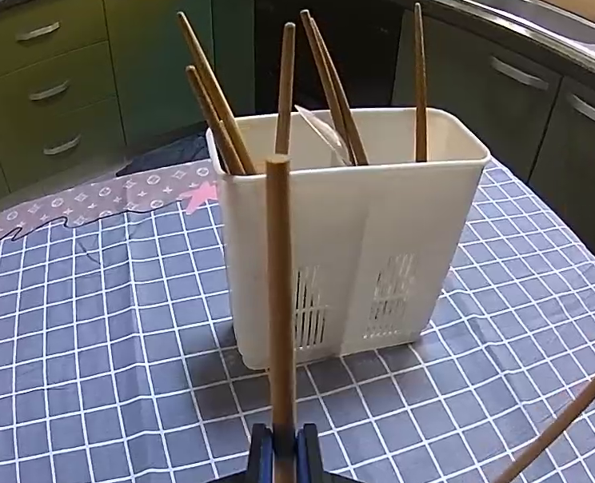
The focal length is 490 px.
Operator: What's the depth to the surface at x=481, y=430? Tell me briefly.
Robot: Roughly 293 mm.
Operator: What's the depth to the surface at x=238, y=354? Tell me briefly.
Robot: Roughly 335 mm.
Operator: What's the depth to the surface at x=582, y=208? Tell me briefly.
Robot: Roughly 825 mm.
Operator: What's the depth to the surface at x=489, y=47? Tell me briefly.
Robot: Roughly 870 mm.
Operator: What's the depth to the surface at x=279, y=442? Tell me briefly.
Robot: Roughly 115 mm.
